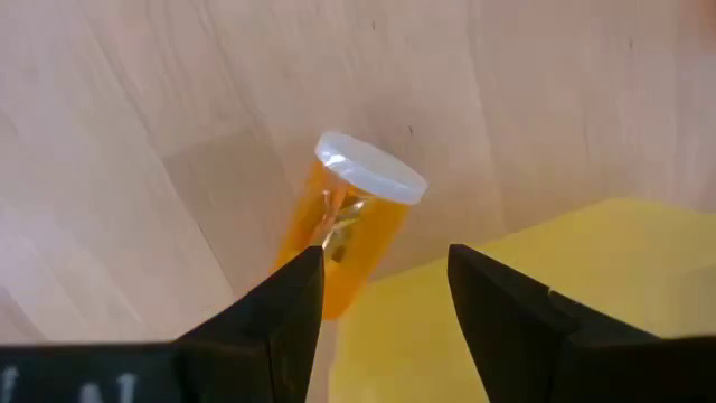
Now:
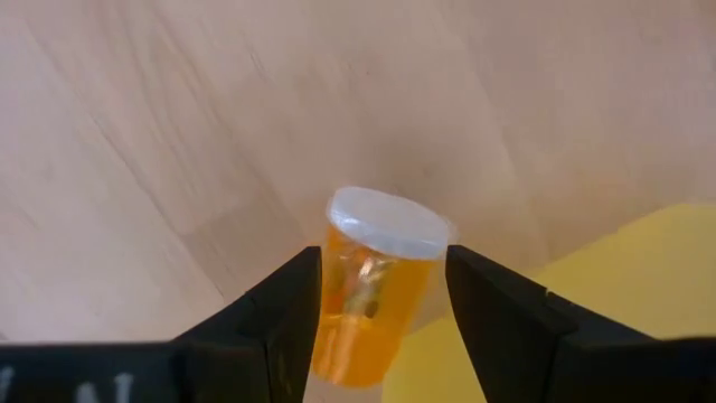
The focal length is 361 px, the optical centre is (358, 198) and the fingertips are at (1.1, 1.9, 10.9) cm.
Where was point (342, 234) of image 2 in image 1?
[327, 168]
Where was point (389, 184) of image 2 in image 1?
[373, 137]
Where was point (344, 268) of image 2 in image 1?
[324, 203]
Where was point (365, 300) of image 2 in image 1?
[334, 245]
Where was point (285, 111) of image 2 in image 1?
[287, 50]
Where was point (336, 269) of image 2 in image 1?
[316, 203]
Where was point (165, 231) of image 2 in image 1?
[148, 149]
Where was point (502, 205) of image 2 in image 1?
[472, 176]
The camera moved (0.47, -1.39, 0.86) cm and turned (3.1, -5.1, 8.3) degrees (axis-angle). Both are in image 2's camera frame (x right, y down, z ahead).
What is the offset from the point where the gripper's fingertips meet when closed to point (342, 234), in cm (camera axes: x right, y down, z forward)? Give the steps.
Same point in image 1: (327, 168)
Lens distortion: small
With the camera's turn undone = (327, 168) rotated by (-3.1, 5.1, -8.3) degrees = (357, 190)
Disparity in y = 190 - 234 = -44 px
Pixels from centre = 190 - 198 = -8 px
Depth = (focal length * move down - pixels from centre * move ahead) / disparity = (361 * (-1.39) - (-8) * 0.86) / (-44) = (-501.79 - (-6.88)) / (-44) = -494.91 / (-44) = 11.2 cm
Right of the camera = (x - centre x) * depth / focal length = (342 - 358) * 11.2 / 361 = -0.5 cm
Down from the camera = (y - centre y) * depth / focal length = (234 - 198) * 11.2 / 361 = 1.1 cm
Offset = (right, down, depth) - fingertips = (-0.5, 1.1, 11.2) - (1.1, 1.9, 10.9) = (-1.6, -0.8, 0.3) cm
If I closed now, would that point be between the fingertips? maybe
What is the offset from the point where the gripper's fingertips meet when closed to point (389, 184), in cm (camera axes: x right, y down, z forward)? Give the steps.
Same point in image 1: (373, 137)
Lens distortion: small
With the camera's turn undone = (373, 137) rotated by (-3.1, 5.1, -8.3) degrees = (397, 153)
Disparity in y = 153 - 184 = -31 px
Pixels from centre = 153 - 198 = -45 px
Depth = (focal length * move down - pixels from centre * move ahead) / disparity = (361 * (-1.39) - (-45) * 0.86) / (-31) = (-501.79 - (-38.7)) / (-31) = -463.09 / (-31) = 14.9 cm
Right of the camera = (x - centre x) * depth / focal length = (389 - 358) * 14.9 / 361 = 1.3 cm
Down from the camera = (y - centre y) * depth / focal length = (184 - 198) * 14.9 / 361 = -0.6 cm
Offset = (right, down, depth) - fingertips = (1.3, -0.6, 14.9) - (1.1, 1.9, 10.9) = (0.2, -2.5, 4.0) cm
If I closed now, would that point be between the fingertips? no
